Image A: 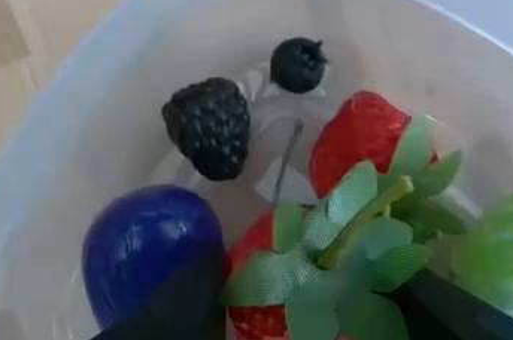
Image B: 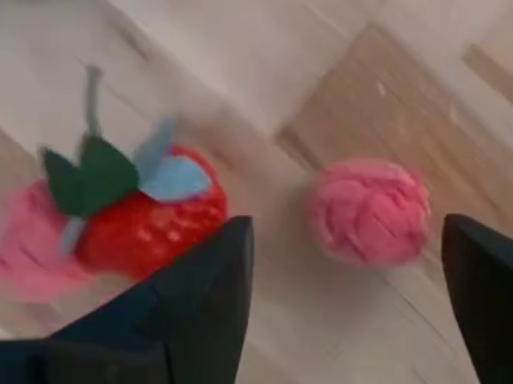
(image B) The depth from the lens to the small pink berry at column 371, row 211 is 4 inches.
